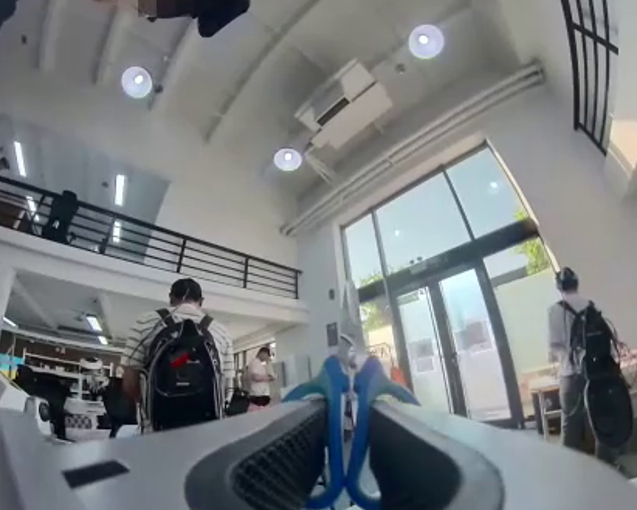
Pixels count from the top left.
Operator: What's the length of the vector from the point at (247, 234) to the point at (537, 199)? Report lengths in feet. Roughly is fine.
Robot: 18
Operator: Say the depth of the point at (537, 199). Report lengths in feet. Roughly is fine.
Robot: 8
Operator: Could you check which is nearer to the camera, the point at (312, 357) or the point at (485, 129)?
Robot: point at (485, 129)
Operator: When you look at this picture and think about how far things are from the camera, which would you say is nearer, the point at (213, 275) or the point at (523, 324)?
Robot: point at (523, 324)
